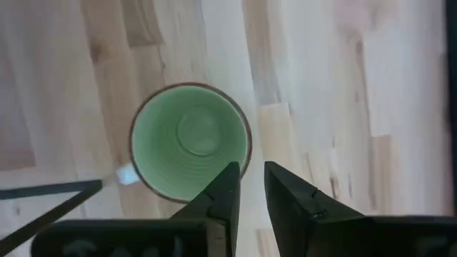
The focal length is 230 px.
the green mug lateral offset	5 cm left
